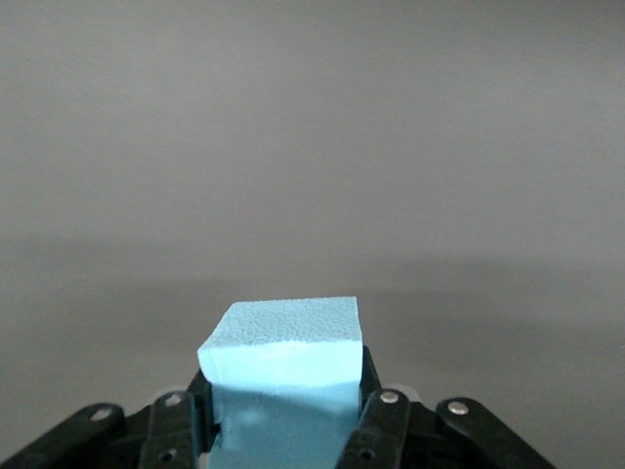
Input: Depth-wise, which is further back, point (375, 184) or the blue block at (283, 366)?
Output: Point (375, 184) is further away.
Input: So how far away from us is point (91, 215) in this picture, in millimeters?
Output: Close to 358 mm.
Input: Compare the depth of point (461, 49) and point (218, 317); which is closer to the camera?
Output: point (461, 49)
Input: Point (245, 180) is how far from the camera, in millimeters?
Output: About 348 mm.
Input: depth from camera for point (217, 205)
(in millimeters)
Output: Close to 353 mm.
Input: what is distance of point (128, 114) to the camera
(in millimeters)
Output: Close to 341 mm.
